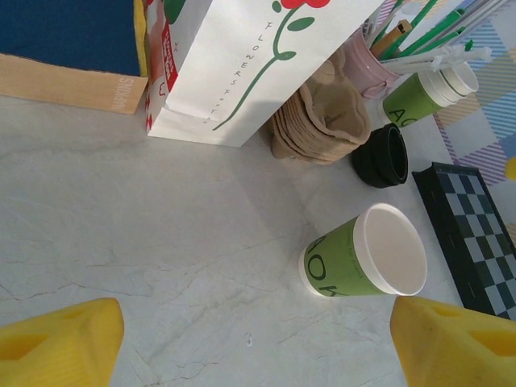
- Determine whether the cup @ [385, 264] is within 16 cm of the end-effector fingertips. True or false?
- false
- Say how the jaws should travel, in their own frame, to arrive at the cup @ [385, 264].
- 13.2 cm right, 12.9 cm down, 18.5 cm forward
